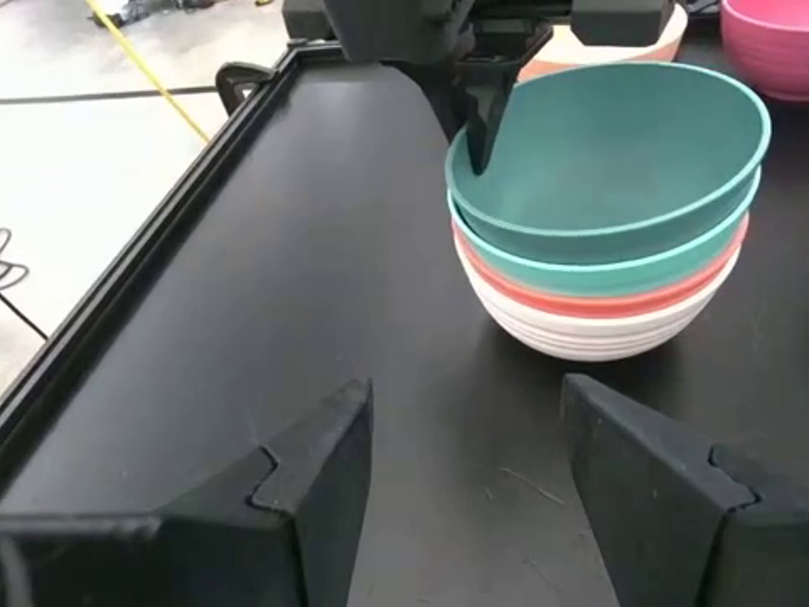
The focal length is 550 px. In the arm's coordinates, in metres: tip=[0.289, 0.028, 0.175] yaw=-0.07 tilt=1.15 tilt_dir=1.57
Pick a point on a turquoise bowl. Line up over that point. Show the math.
Turquoise bowl: pixel (631, 144)
Where the gripper would land: below the picture
Offset right in the picture ≈ 0.102 m
Offset up in the picture ≈ 0.235 m
Picture right, in the arm's axes = (cos(yaw), sin(yaw)) = (cos(-0.07), sin(-0.07)) = (0.998, -0.070)
Picture up, in the arm's axes = (-sin(yaw), cos(yaw)) = (0.070, 0.998)
Move = offset right * picture right + offset up * picture up = 0.102 * (0.998, -0.070) + 0.235 * (0.070, 0.998) = (0.118, 0.227) m
Target = tip + move = (0.289, 0.028) + (0.118, 0.227) = (0.407, 0.255) m
Length of the move = sqrt(0.118^2 + 0.227^2) = 0.256 m
Lined up before the move (within 0.02 m)? 0.256 >= 0.02, so no
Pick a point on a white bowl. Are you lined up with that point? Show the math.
White bowl: pixel (590, 339)
Where the gripper would land: below the picture
Offset right in the picture ≈ 0.054 m
Offset up in the picture ≈ 0.113 m
Picture right, in the arm's axes = (cos(yaw), sin(yaw)) = (cos(-0.07), sin(-0.07)) = (0.998, -0.070)
Picture up, in the arm's axes = (-sin(yaw), cos(yaw)) = (0.070, 0.998)
Move = offset right * picture right + offset up * picture up = 0.054 * (0.998, -0.070) + 0.113 * (0.070, 0.998) = (0.062, 0.109) m
Target = tip + move = (0.289, 0.028) + (0.062, 0.109) = (0.351, 0.137) m
Length of the move = sqrt(0.062^2 + 0.109^2) = 0.125 m
Lined up (within 0.02 m)? 0.125 >= 0.02, so no
